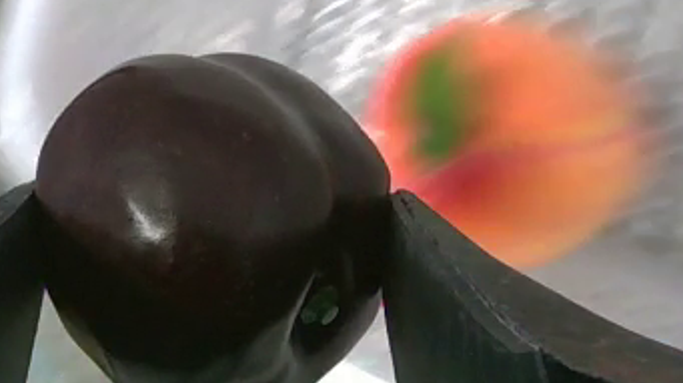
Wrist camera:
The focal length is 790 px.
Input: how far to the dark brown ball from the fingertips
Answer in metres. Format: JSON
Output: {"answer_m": 0.029}
